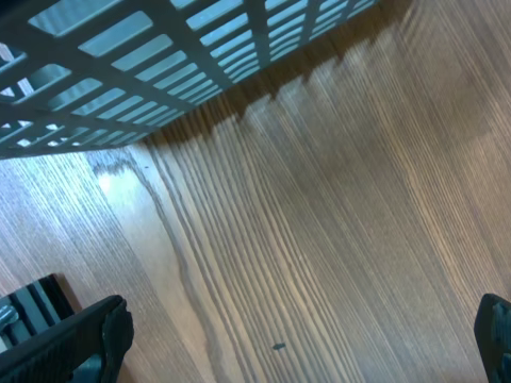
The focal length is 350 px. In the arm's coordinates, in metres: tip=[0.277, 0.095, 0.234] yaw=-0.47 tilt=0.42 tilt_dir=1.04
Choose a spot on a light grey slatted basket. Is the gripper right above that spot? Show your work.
Light grey slatted basket: pixel (88, 69)
Where the gripper would land: (296, 218)
Offset right in the image ≈ -0.085 m
Offset up in the image ≈ 0.081 m
Image right, in the arm's axes = (cos(yaw), sin(yaw)) = (cos(-0.47), sin(-0.47)) = (0.892, -0.453)
Image up, in the arm's axes = (-sin(yaw), cos(yaw)) = (0.453, 0.892)
Move = offset right × image right + offset up × image up = -0.085 × (0.892, -0.453) + 0.081 × (0.453, 0.892) = (-0.039, 0.111) m
Goal = tip + move = (0.277, 0.095) + (-0.039, 0.111) = (0.238, 0.206) m
Distance to move = √((-0.039)² + 0.111²) = 0.118 m
Lined up (within 0.02 m)? 0.118 ≥ 0.02, so no
